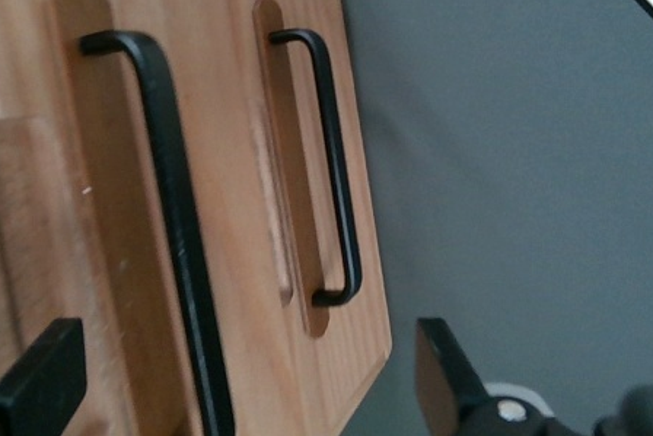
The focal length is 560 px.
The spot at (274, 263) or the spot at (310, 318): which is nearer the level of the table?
The spot at (310, 318).

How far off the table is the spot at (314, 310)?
133 millimetres.

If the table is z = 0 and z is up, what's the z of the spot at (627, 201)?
0 millimetres.

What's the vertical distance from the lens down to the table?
425 millimetres.

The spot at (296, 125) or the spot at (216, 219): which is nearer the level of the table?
The spot at (296, 125).

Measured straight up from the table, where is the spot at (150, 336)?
273 millimetres.

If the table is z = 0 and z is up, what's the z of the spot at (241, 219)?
189 millimetres.

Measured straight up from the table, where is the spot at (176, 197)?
277 millimetres.

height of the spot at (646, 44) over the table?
0 millimetres.

